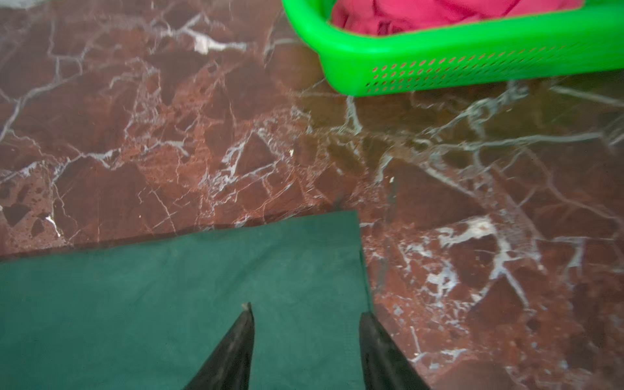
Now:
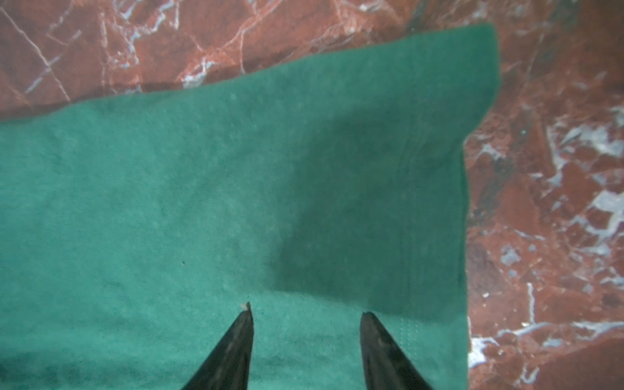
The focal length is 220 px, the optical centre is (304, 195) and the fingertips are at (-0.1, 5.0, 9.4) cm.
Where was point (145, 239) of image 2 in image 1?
[203, 307]
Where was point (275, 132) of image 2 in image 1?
[277, 248]
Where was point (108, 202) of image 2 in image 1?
[186, 285]
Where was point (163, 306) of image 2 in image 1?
[204, 353]
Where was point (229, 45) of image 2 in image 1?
[258, 209]
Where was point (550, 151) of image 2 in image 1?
[402, 255]
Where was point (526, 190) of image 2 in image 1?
[397, 274]
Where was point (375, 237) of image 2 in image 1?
[328, 301]
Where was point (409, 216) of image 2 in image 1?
[342, 289]
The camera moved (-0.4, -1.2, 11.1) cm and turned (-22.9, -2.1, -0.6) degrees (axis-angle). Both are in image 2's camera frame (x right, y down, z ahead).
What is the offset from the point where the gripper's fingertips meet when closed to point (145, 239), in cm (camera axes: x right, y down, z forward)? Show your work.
Match in image 1: (203, 307)
Lens distortion: small
Without the rotation = (203, 307) rotated by (22.9, 2.1, 0.6) degrees = (222, 209)
Disparity in x = 222 - 145 = 77 px
Pixels from centre = 222 - 304 = -82 px
Depth = (focal length * move right - pixels from centre * move ahead) / disparity = (220 * (-0.4) - (-82) * 11.1) / 77 = (-88 - (-910.2)) / 77 = 822.2 / 77 = 10.7 cm
Right of the camera = (x - centre x) * depth / focal length = (145 - 304) * 10.7 / 220 = -7.7 cm
Down from the camera = (y - centre y) * depth / focal length = (239 - 195) * 10.7 / 220 = 2.1 cm
Offset = (right, down, depth) - fingertips = (-7.7, 2.1, 10.7) - (-0.1, 5.0, 9.4) = (-7.6, -2.9, 1.3) cm
Between the fingers? no
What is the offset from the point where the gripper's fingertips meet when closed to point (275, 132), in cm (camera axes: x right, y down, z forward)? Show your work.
Match in image 1: (277, 248)
Lens distortion: small, but non-square pixels can throw off triangulation
Depth by eye ~ 9.6 cm
Right of the camera ~ -1.2 cm
Down from the camera ~ -2.6 cm
Offset = (right, down, depth) - fingertips = (-1.2, -2.6, 9.6) - (-0.1, 5.0, 9.4) = (-1.1, -7.6, 0.2) cm
Between the fingers? no
